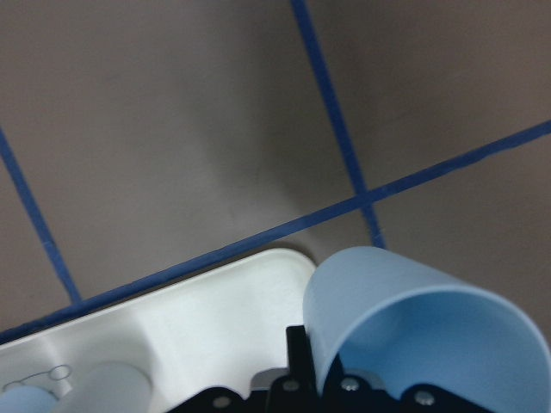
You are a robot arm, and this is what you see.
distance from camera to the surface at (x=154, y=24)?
29.8 centimeters
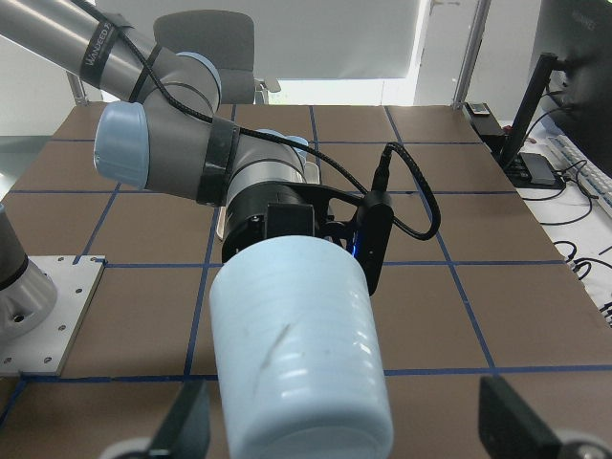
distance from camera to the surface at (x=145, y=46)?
46.0 centimeters
